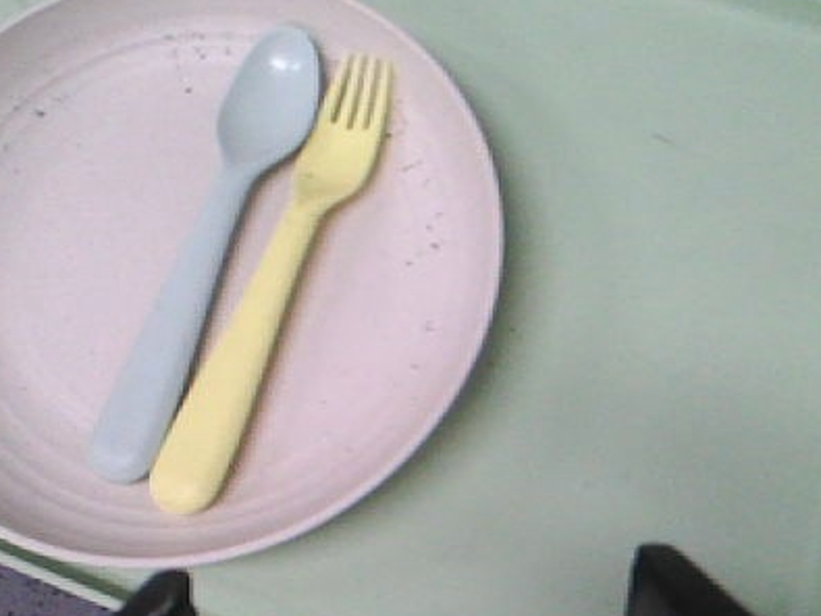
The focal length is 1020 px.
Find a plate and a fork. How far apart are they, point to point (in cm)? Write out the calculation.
Plate: pixel (38, 192), depth: about 33.9 cm
Fork: pixel (337, 159), depth: about 33.2 cm
Offset in the image plane: about 10.0 cm
Depth offset = 33.9 - 33.2 = 0.7 cm
Total distance = sqrt(offset in the image plane^2 + depth offset^2) = sqrt(10.0^2 + 0.7^2) = 10.0 cm
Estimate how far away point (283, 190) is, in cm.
33.3
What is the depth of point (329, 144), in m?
0.334
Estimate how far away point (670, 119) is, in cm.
34.1
